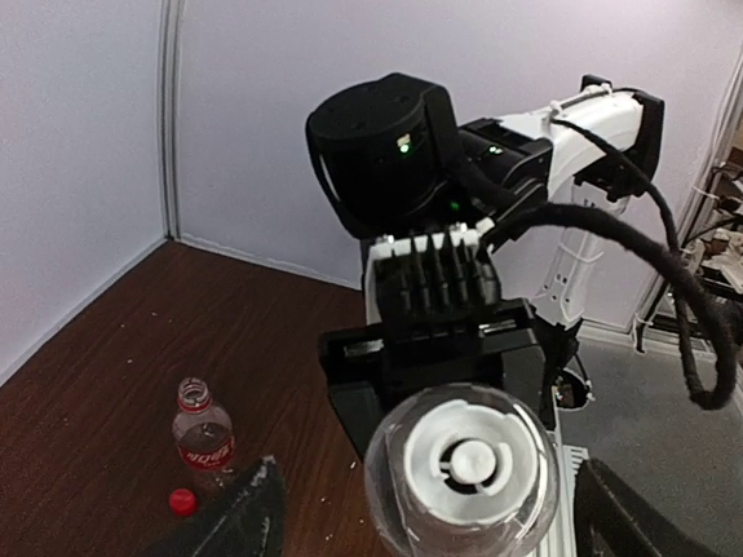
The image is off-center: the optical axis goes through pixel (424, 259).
Query: hey, could you tell me where the shorter bottle is compared to the gripper's fingertips? i'd like x, y, z in cm, with the camera's axes being x right, y down, z forward.
Result: -20.7, 10.1, 25.2
Query: Please determine the vector pointing from the gripper's fingertips to the red label, with components in cm along the camera axes (x right, y down, z forward).
Result: -20.7, 14.1, 26.2
